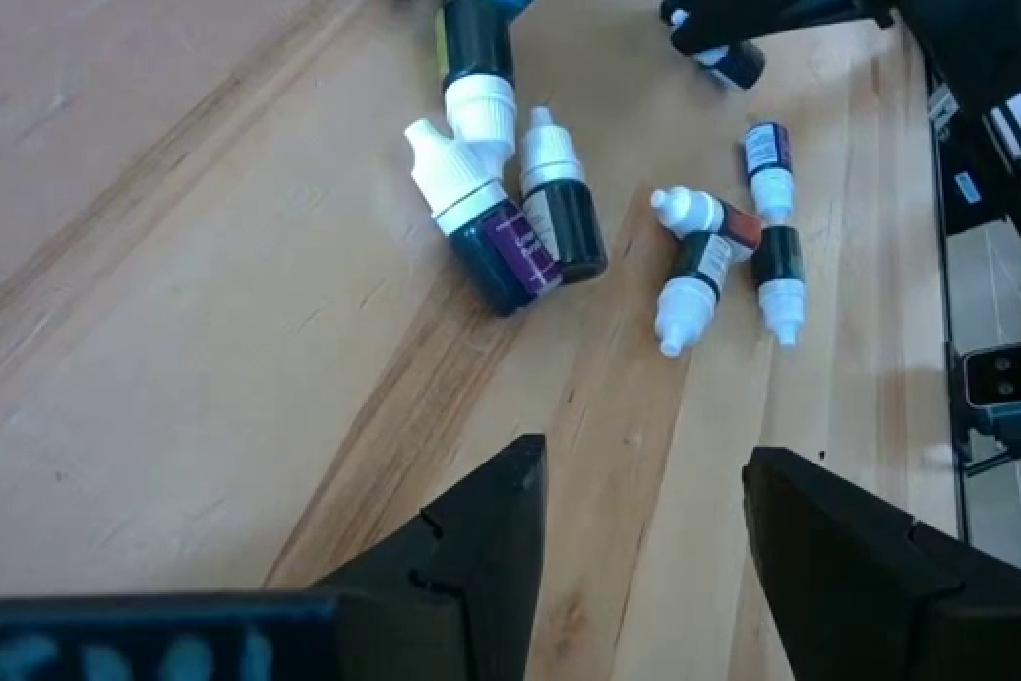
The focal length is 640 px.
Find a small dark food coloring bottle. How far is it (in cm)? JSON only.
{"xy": [703, 258], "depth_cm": 16.4}
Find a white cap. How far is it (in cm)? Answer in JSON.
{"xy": [480, 109], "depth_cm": 12.5}
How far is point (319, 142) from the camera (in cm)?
11.2
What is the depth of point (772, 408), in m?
0.191
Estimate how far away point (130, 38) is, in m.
0.094
